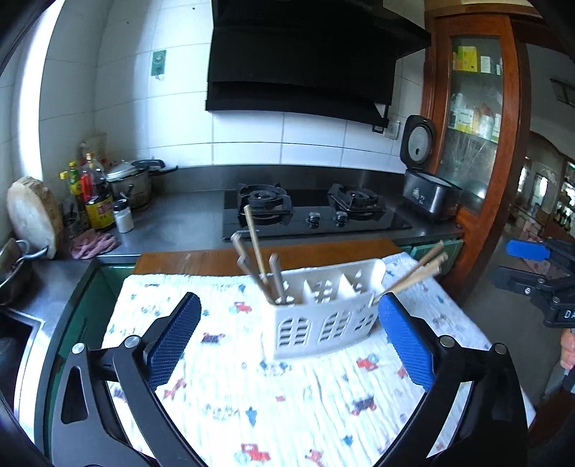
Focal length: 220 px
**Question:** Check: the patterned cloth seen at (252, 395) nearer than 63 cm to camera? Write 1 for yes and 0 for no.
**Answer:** 1

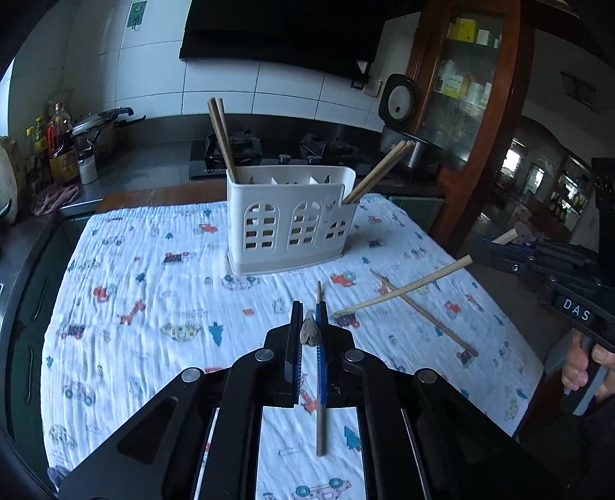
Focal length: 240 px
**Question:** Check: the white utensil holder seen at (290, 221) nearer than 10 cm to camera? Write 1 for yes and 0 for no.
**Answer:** 0

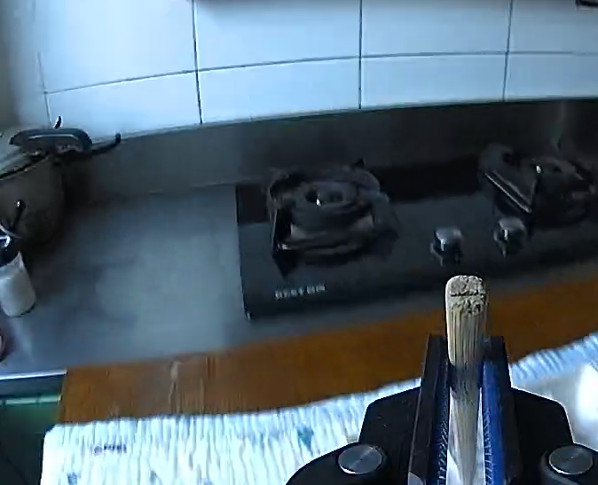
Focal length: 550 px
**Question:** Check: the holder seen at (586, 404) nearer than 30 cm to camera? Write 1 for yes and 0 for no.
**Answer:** 0

